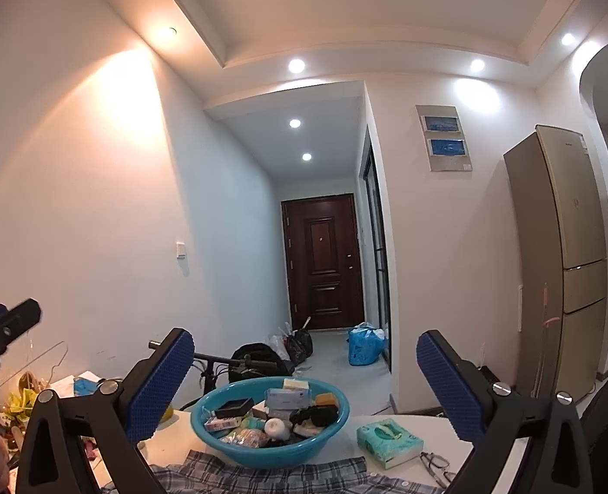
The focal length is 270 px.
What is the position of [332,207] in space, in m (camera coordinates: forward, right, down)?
(4.274, 0.459, -0.642)

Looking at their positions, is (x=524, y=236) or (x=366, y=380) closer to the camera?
(x=524, y=236)

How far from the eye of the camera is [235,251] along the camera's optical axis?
91.72 inches

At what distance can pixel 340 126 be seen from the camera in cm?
246.8

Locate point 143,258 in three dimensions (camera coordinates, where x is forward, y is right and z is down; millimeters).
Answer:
(1137, -786, 52)

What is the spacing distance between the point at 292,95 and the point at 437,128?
1080mm

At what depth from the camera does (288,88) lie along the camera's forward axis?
5.573 ft

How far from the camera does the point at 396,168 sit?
155.9 centimetres

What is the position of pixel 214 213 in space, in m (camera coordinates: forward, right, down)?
(1.990, -0.693, -0.260)

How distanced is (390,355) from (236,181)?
2266 mm

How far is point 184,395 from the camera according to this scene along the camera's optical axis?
4.083ft

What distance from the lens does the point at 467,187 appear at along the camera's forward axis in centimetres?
147.4

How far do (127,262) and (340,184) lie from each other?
3.663 m

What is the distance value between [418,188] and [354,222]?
267.5cm

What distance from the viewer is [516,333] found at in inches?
53.48

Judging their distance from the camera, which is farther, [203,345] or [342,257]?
[342,257]

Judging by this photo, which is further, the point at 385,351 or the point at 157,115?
the point at 385,351

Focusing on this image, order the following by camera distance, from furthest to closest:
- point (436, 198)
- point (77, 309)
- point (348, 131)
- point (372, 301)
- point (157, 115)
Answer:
point (372, 301) > point (348, 131) > point (436, 198) > point (157, 115) > point (77, 309)

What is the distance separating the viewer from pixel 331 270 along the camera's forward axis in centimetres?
422.9

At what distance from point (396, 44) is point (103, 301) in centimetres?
214.4

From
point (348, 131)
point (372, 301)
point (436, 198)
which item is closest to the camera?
point (436, 198)

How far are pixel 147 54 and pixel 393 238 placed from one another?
1864mm

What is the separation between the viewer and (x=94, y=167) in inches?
32.07
